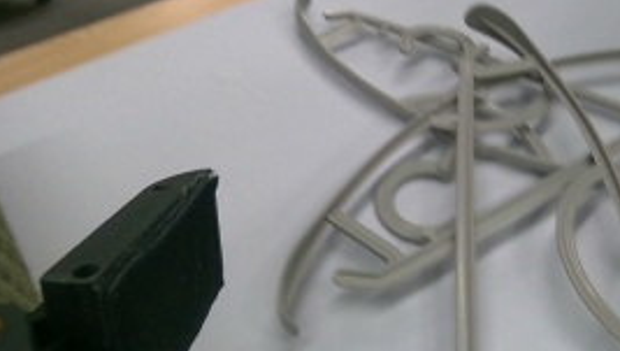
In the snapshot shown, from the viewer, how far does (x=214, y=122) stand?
1.244 feet

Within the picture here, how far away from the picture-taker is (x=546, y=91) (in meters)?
0.37

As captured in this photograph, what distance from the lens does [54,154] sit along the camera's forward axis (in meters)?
0.37

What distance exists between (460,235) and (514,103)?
0.15 metres

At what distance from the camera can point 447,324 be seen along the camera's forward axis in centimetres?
25.6

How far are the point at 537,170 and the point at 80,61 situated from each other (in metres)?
0.39

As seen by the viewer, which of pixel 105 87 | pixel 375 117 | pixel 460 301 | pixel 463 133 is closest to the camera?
pixel 460 301

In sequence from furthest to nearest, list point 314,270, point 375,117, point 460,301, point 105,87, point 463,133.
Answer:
point 105,87, point 375,117, point 463,133, point 314,270, point 460,301

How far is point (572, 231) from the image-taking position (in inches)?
11.09

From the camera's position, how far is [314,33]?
433mm

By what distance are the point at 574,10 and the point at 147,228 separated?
0.51 m

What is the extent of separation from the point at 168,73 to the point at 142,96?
0.107ft

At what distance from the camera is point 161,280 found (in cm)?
7.9

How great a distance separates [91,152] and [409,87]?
0.779ft

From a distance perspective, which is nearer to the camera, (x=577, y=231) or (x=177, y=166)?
(x=577, y=231)

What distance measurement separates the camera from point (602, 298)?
249mm

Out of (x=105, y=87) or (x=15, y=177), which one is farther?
(x=105, y=87)

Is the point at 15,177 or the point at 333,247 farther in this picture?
the point at 15,177

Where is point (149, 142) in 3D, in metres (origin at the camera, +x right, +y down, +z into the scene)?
(-0.111, -0.023, 0.368)

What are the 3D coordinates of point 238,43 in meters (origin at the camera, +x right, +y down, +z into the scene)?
(-0.062, -0.117, 0.452)

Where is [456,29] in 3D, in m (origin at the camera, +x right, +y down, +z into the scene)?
(0.135, -0.135, 0.448)

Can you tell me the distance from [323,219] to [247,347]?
8.0 cm

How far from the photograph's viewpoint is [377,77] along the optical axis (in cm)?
40.5
